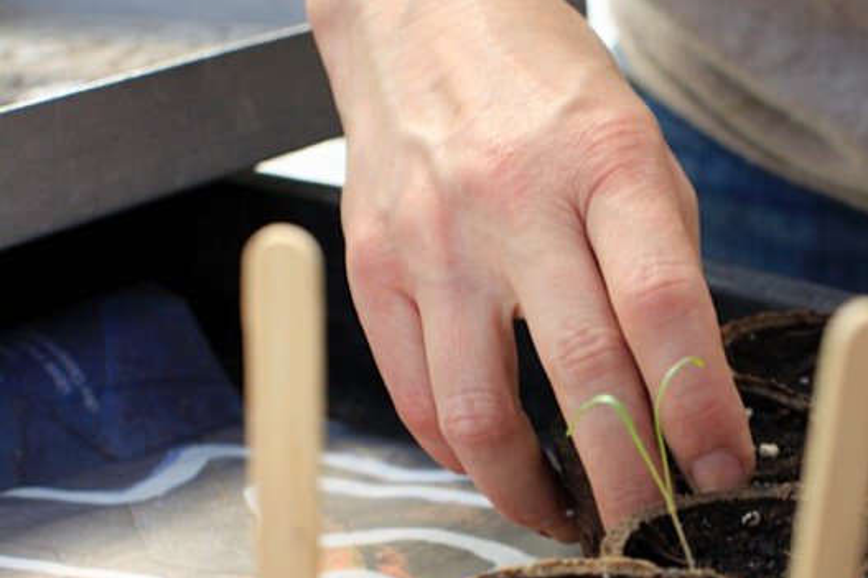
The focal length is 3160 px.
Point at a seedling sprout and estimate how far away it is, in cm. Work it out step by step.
Location: (641, 447)
Edges: (616, 396), (690, 565)
Span in pixels = √((690 - 616)² + (565 - 396)²) = 184 px
Real span ≈ 3.5 cm
Distance = focal length × real span / span in pixels = 3160 × 3.5 / 184 = 60.1 cm
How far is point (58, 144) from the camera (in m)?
0.720
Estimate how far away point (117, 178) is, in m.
0.736
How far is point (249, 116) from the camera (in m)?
0.766
